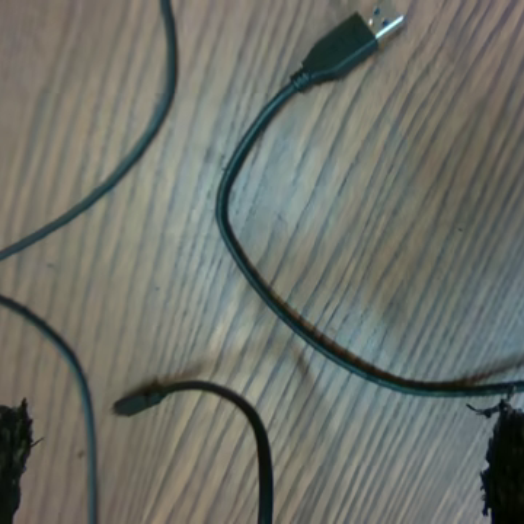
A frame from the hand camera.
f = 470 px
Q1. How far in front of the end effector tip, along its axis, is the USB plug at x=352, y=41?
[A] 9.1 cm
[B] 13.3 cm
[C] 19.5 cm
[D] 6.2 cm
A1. [B]

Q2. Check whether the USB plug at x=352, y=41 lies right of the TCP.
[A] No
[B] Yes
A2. [B]

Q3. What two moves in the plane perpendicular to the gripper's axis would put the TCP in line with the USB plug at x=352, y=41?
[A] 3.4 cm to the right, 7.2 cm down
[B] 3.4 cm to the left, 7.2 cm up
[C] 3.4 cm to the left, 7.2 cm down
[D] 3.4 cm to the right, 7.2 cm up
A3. [D]

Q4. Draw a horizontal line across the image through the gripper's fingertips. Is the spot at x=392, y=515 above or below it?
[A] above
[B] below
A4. [B]

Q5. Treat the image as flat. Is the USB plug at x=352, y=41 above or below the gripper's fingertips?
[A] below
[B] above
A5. [B]

